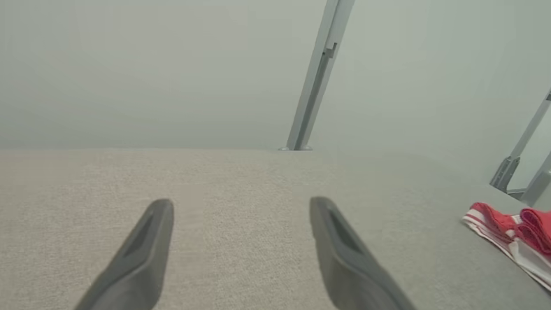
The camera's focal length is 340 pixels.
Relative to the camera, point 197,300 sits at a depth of 219 millimeters.
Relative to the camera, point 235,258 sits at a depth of 261 millimeters.
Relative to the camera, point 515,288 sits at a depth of 336 millimeters.
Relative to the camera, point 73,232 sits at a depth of 242 millimeters.
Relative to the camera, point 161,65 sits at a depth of 617 millimeters.
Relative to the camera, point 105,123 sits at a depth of 617 millimeters.
